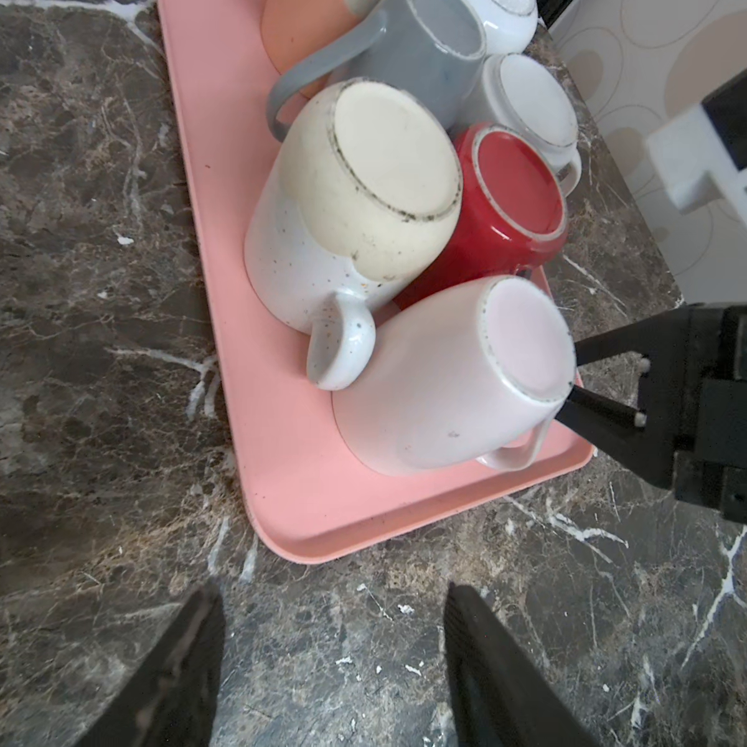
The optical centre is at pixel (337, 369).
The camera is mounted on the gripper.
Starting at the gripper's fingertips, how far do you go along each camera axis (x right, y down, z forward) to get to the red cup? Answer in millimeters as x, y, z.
[91, -120, 119]
